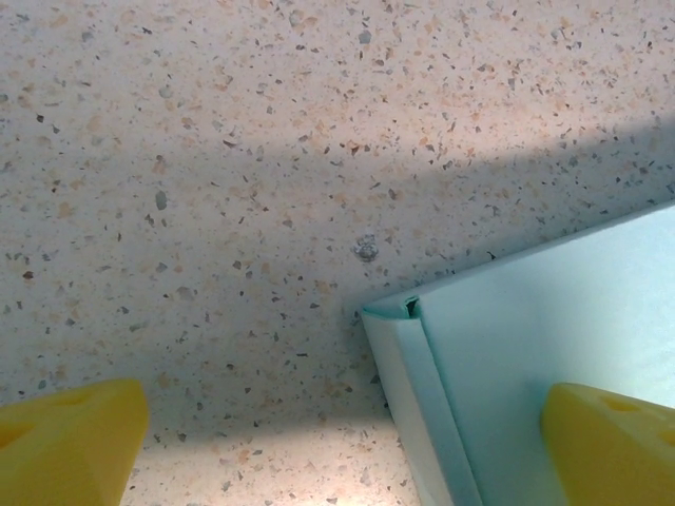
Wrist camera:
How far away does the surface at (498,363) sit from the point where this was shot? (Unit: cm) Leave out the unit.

9.4

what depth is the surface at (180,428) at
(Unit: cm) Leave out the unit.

11.7

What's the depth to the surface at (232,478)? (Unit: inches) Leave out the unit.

4.6

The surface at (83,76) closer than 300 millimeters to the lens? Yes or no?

Yes

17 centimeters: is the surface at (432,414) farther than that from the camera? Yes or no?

No

